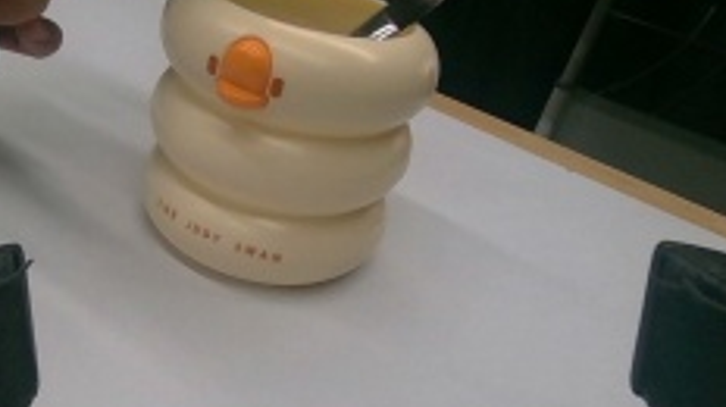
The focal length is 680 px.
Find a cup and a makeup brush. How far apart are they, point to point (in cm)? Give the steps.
Cup: at (289, 98), depth: about 21.4 cm
Makeup brush: at (417, 1), depth: about 25.1 cm
Difference across the image: about 6.5 cm
Depth difference = 25.1 - 21.4 = 3.7 cm
Distance = sqrt(difference across the image^2 + depth difference^2) = sqrt(6.5^2 + 3.7^2) = 7.5 cm
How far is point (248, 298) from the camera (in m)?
0.26
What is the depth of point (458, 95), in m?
1.80
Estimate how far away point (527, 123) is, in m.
1.74
